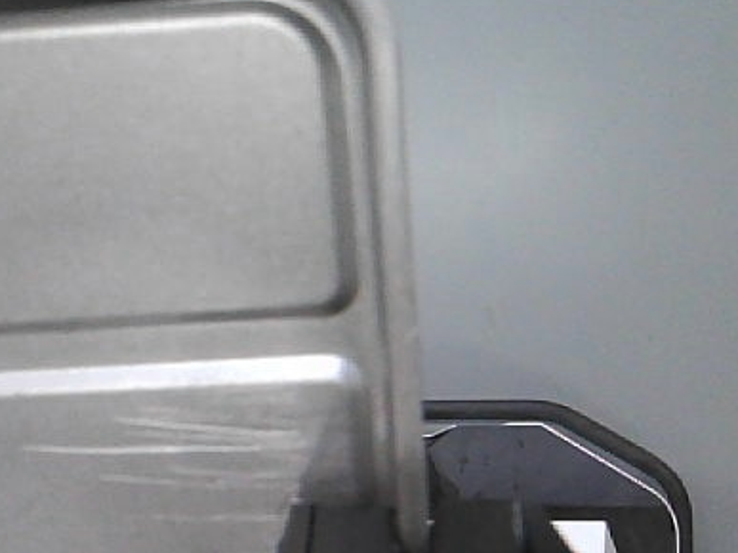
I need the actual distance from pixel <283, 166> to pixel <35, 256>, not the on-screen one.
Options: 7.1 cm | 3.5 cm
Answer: 3.5 cm
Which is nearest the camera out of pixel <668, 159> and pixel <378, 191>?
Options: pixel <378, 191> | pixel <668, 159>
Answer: pixel <378, 191>
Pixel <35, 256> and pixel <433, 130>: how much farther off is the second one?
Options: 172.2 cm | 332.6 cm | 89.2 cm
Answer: 89.2 cm
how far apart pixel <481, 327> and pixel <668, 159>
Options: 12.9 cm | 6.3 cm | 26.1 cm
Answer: 26.1 cm
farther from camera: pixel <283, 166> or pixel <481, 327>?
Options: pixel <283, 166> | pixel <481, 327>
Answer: pixel <481, 327>
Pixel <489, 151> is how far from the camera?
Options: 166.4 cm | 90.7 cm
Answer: 90.7 cm
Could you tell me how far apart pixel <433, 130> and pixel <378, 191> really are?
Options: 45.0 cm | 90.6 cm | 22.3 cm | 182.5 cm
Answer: 90.6 cm
